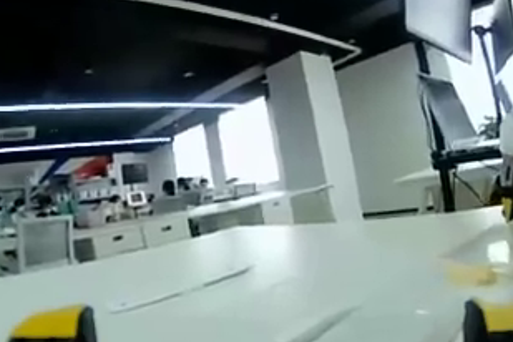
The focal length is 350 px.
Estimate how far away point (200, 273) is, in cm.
70.8
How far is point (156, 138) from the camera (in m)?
6.757
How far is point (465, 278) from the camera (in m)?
0.382
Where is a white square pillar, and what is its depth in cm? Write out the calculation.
Pixel: (302, 82)
Endpoints: (277, 146), (347, 133)
Size in pixels = sqrt((347 - 277)**2 + (146 - 133)**2) = 71 px
Physical size ~ 105.7 cm
Distance from the camera = focal length * physical size / size in pixels = 350 * 105.7 / 71 = 521.1 cm
